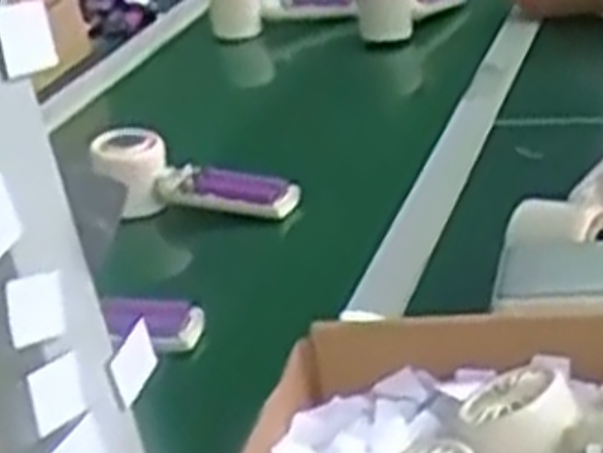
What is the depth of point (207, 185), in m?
0.926
